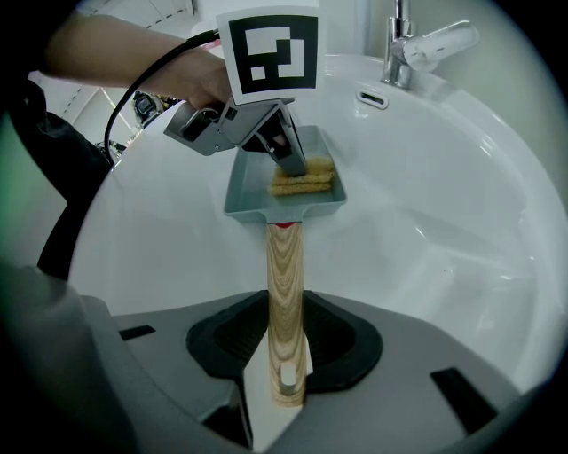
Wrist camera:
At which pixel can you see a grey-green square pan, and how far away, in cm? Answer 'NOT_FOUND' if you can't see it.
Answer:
<245, 191>, 21.9 centimeters
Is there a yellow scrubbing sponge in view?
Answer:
Yes.
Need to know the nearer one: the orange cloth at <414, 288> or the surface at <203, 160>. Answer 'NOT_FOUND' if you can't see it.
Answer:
NOT_FOUND
